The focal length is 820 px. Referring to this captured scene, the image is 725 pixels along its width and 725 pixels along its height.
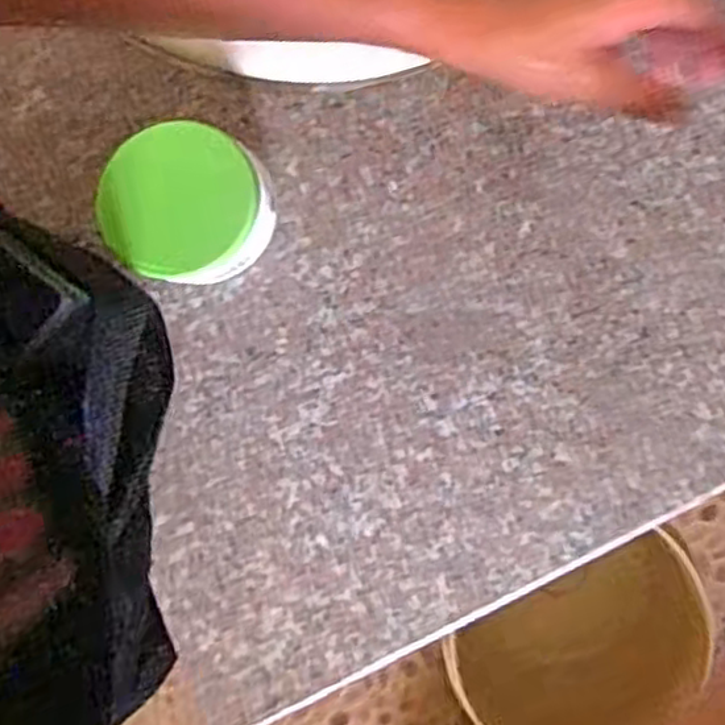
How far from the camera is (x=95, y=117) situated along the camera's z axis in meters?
0.555

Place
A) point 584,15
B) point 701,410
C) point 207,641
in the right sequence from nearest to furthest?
point 584,15, point 701,410, point 207,641

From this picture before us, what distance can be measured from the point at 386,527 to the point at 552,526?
101 mm

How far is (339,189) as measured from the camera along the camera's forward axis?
1.744ft

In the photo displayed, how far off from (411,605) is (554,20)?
0.360m

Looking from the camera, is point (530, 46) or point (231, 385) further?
point (231, 385)

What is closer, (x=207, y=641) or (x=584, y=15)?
(x=584, y=15)

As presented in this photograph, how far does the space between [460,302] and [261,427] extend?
5.77 inches

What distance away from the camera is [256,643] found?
0.553 m

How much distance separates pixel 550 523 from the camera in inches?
20.56

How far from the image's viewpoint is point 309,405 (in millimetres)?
542

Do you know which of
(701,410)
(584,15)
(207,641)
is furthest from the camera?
(207,641)

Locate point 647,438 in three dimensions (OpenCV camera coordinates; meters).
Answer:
(0.177, 0.045, 0.510)

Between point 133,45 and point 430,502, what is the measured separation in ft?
1.163

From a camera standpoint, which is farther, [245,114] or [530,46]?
[245,114]

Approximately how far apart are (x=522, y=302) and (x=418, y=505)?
0.456 feet

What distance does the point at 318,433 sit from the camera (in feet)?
1.775

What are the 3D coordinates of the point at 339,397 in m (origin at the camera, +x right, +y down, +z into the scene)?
(-0.012, 0.018, 0.539)

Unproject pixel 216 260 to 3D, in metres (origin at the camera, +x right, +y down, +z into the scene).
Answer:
(-0.082, -0.061, 0.483)

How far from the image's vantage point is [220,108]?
537 mm

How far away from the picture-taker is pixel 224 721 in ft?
1.829

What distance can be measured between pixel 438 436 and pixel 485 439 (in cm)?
2.9

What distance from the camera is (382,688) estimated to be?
4.378ft
